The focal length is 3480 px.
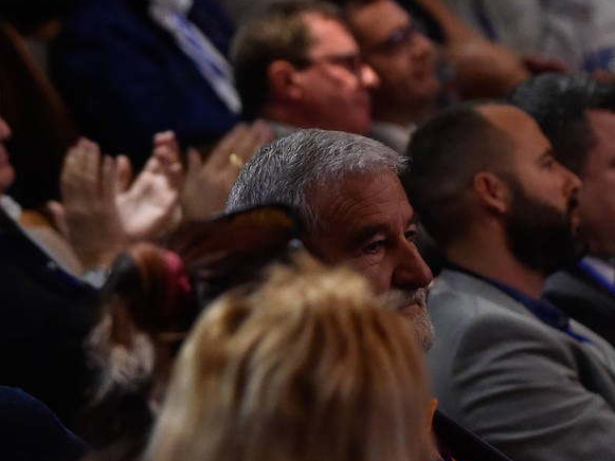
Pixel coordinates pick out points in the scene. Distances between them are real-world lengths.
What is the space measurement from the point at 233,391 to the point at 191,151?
4.58m

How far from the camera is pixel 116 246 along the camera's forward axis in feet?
23.4

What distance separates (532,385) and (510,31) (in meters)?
6.41

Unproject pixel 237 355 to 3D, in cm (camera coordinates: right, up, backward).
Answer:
(-6, -10, -289)

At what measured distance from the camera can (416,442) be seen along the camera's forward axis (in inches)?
117

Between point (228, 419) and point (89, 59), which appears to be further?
point (89, 59)

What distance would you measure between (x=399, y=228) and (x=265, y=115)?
314cm

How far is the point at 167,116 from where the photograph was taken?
8941mm

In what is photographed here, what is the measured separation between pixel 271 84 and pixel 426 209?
1733 millimetres

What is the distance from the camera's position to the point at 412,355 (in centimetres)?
298

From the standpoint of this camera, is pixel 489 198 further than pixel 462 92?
No

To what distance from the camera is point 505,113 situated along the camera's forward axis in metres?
6.52

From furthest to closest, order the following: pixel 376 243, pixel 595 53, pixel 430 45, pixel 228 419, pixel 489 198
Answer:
pixel 595 53, pixel 430 45, pixel 489 198, pixel 376 243, pixel 228 419

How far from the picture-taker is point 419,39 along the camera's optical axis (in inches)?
351

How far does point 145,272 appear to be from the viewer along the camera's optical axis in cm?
312

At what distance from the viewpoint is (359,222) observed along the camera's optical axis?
16.2 ft

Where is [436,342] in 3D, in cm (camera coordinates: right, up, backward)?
(22, -19, -580)

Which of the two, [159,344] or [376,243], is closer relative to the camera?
[159,344]

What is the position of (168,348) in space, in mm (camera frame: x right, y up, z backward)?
(-125, -106, -3140)

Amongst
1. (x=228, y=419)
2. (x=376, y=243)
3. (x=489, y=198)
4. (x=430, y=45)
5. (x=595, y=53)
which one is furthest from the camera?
(x=595, y=53)

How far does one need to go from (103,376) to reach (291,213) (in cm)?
28

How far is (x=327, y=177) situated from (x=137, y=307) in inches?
73.4

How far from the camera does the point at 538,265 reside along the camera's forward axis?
6309 millimetres
